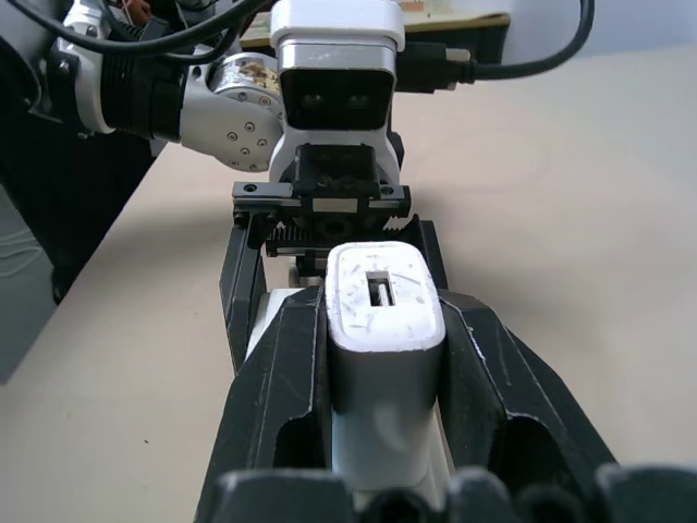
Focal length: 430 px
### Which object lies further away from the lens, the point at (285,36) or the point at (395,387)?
the point at (285,36)

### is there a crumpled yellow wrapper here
no

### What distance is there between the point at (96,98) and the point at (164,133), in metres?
roughly 0.04 metres

